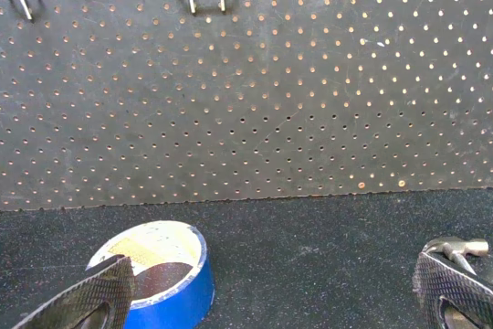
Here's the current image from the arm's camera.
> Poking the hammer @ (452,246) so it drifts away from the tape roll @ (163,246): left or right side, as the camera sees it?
left
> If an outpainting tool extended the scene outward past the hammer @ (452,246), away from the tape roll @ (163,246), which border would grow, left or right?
right
